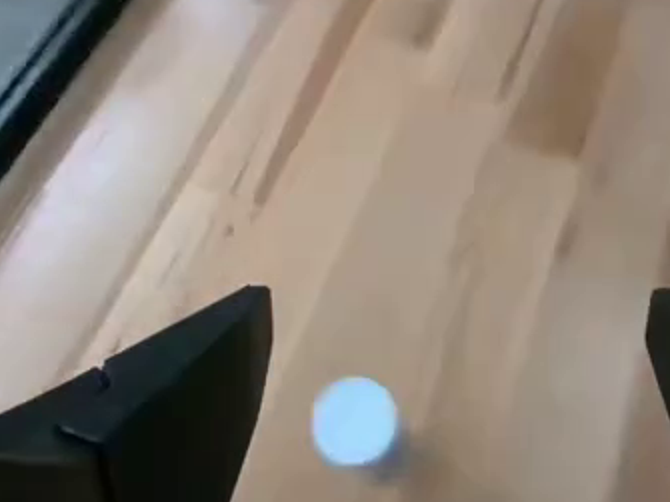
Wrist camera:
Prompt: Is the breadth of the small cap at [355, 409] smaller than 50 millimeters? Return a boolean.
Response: true

